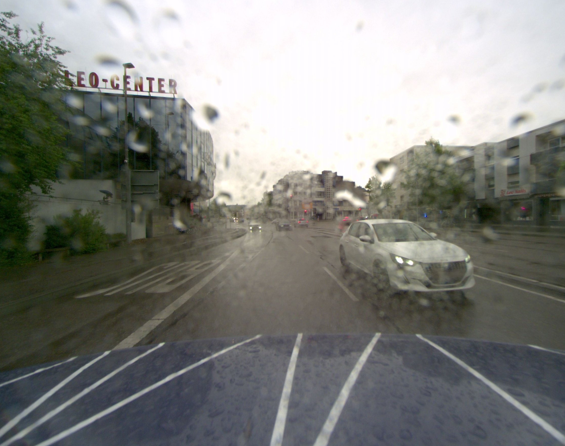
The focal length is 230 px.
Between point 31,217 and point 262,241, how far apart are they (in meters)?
11.7

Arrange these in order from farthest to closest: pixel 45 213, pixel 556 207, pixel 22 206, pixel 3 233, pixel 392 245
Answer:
pixel 556 207, pixel 45 213, pixel 22 206, pixel 3 233, pixel 392 245

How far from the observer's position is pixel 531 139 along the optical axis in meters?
19.8

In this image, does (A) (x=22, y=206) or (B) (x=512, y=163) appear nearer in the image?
(A) (x=22, y=206)

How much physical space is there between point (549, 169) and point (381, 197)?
72.3 ft

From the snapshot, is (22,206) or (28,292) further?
(22,206)

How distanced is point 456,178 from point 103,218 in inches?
1268

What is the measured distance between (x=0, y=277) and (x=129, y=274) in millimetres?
3922

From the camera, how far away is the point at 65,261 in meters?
11.0

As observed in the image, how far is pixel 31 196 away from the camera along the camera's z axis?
9449 mm

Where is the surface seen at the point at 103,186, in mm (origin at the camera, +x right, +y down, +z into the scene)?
(-14325, -2966, 19914)

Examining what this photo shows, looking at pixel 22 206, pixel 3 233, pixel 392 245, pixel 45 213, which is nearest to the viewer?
pixel 392 245

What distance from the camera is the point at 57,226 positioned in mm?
12186

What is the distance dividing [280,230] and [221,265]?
20160 mm

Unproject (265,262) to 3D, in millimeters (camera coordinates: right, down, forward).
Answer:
(-597, 1526, 9173)

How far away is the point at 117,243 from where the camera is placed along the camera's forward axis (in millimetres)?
15254

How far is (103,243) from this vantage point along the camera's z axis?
1364 centimetres

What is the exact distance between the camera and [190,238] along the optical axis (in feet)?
68.8

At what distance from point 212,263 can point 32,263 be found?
23.7 feet

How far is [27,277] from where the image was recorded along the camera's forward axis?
26.4 feet

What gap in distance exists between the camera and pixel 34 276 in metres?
8.12

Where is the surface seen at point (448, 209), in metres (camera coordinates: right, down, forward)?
(29.08, -2.35, 37.70)

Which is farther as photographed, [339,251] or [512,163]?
[512,163]
